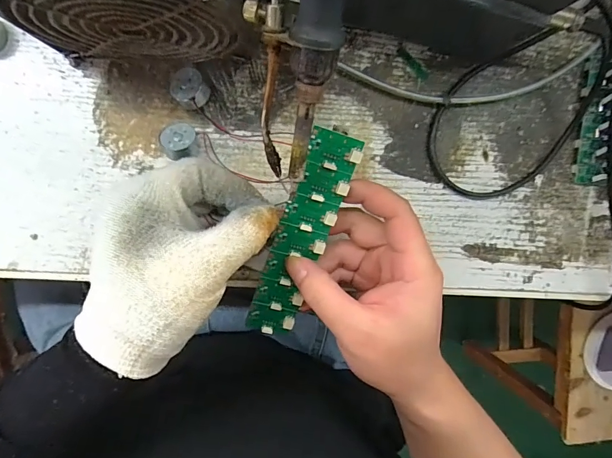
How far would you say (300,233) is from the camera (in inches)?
9.26

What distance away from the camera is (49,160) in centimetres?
26.3

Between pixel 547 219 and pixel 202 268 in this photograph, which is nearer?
pixel 202 268

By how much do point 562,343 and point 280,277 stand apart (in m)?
0.69

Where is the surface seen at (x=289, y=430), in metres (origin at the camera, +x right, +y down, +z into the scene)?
(-0.015, 0.183, 0.350)

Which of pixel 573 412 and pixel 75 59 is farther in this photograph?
pixel 573 412

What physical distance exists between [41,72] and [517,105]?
13.51 inches

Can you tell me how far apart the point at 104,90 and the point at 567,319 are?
0.79m

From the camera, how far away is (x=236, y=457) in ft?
1.00

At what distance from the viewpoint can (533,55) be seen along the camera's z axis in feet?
0.98

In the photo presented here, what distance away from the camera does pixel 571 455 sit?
3.817ft

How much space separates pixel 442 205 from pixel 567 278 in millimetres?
125

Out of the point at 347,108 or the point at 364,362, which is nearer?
the point at 364,362

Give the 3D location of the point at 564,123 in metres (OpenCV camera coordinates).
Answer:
(0.202, -0.082, 0.302)

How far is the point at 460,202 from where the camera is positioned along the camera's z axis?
30.4 centimetres

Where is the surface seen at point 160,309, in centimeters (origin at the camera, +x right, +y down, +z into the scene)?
(-6.9, 3.9, 18.5)

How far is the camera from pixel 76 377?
194 mm

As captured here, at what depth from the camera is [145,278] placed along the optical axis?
0.18m

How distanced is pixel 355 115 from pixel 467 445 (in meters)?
0.25

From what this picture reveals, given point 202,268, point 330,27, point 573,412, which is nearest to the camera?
point 330,27

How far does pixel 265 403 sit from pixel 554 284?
280 mm

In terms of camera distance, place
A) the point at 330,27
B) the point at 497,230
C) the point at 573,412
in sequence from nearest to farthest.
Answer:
the point at 330,27, the point at 497,230, the point at 573,412

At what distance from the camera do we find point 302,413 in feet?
1.24
